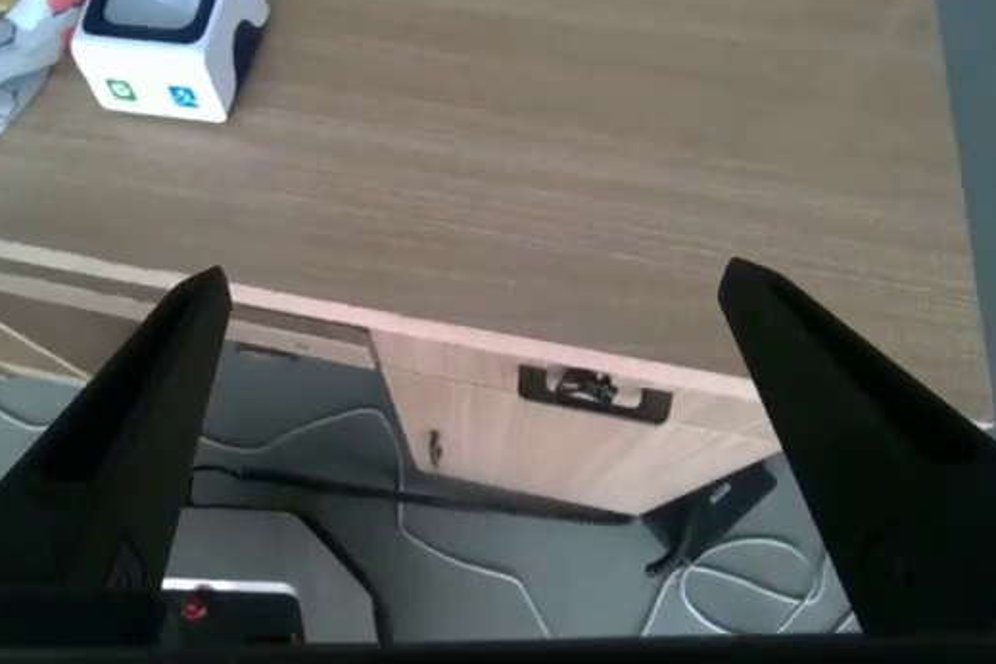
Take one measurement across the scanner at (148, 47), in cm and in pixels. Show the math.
Real size ≈ 12.6 cm
Endpoints: (68, 47), (260, 47)
Apparent size = 260 - 68 = 192 px
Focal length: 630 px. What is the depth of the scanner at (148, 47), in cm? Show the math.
Distance from the camera = focal length * real size / apparent size = 630 * 12.6 / 192 = 41.3 cm
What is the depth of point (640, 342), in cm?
36.3
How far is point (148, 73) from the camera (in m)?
0.41
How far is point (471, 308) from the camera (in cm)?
37.5
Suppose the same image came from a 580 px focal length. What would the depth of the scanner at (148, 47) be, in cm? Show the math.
Distance from the camera = focal length * real size / apparent size = 580 * 12.6 / 192 = 38.1 cm
